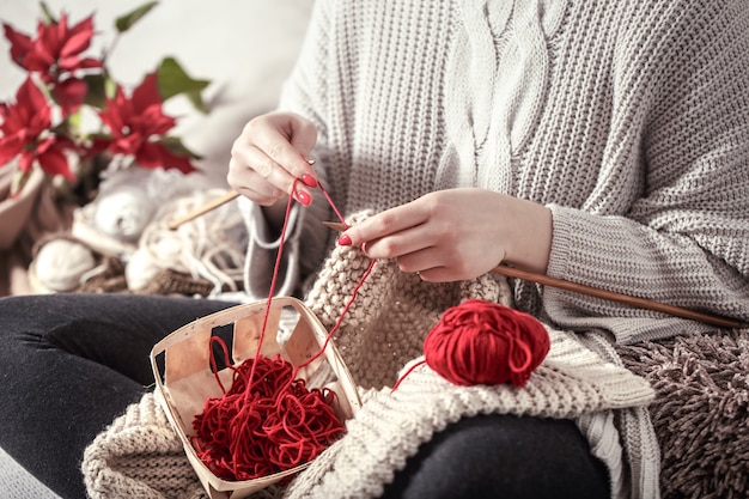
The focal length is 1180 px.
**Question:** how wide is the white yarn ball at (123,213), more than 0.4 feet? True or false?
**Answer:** False

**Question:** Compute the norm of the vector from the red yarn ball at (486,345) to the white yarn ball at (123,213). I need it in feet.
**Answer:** 3

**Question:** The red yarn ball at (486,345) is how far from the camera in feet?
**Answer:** 3

